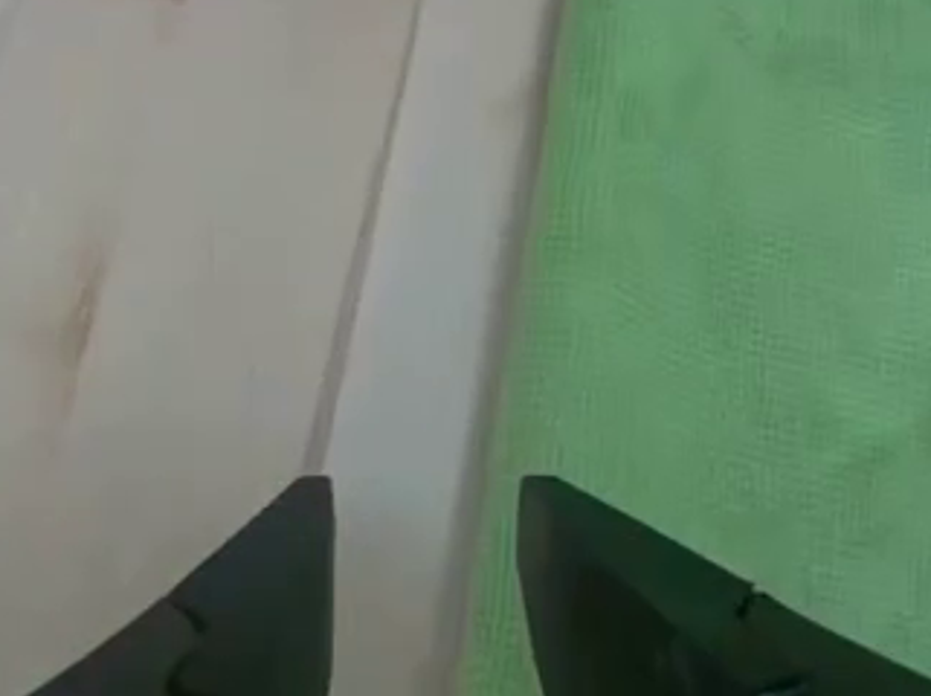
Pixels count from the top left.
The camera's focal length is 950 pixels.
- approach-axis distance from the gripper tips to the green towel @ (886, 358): 6.1 cm.
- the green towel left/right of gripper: Right.
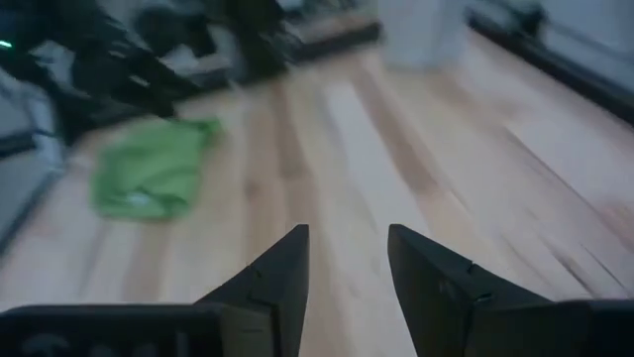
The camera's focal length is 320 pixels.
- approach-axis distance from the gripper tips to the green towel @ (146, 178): 27.8 cm.
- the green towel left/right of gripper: Left.
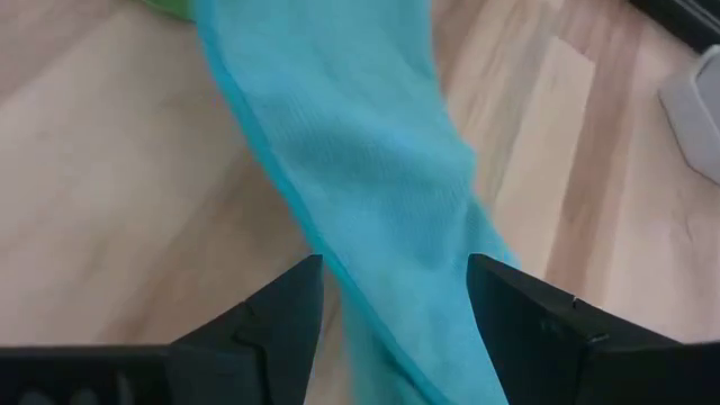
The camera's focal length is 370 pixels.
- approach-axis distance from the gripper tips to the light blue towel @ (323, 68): 9.2 cm.
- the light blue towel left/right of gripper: Left.
